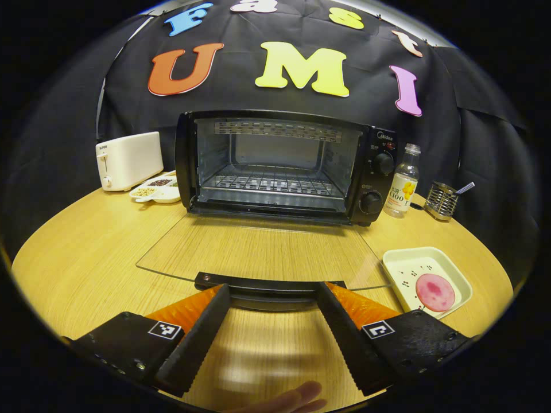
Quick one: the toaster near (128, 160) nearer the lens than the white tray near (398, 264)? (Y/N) N
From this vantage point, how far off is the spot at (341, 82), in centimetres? 47.3 cm
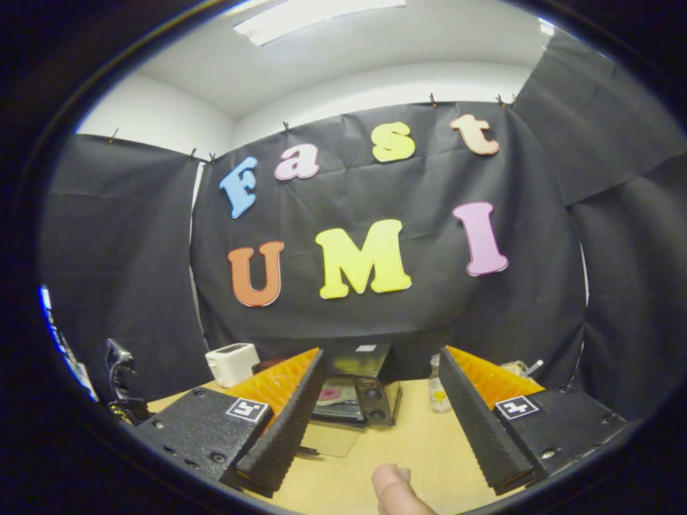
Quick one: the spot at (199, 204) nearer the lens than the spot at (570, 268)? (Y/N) N
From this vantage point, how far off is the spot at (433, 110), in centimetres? 86.8 cm
